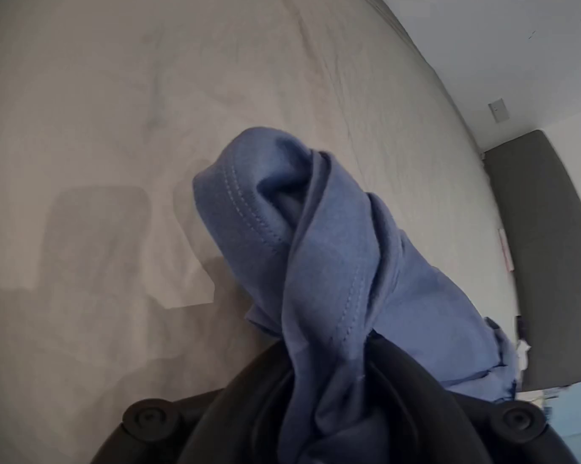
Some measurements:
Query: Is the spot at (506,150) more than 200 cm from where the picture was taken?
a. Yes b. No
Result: b
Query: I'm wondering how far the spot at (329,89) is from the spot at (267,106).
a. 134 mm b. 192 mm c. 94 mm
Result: c
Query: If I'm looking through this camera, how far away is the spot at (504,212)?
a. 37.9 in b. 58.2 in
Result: a
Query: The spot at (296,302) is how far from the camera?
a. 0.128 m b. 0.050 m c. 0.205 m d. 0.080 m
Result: d
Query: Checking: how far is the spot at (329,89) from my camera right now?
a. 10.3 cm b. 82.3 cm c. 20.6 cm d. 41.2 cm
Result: c
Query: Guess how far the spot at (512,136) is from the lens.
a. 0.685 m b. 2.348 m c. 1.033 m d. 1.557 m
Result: c
